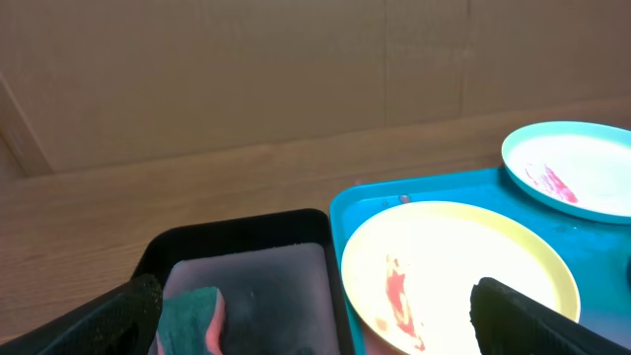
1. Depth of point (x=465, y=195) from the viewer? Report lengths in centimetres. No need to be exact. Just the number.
40
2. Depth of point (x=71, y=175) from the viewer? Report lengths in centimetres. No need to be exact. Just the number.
61
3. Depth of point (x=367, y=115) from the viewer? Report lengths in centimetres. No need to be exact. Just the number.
62
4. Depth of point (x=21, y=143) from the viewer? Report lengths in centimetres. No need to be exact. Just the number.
60
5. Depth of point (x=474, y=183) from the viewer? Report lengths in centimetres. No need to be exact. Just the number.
41
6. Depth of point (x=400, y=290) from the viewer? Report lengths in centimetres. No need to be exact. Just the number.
29
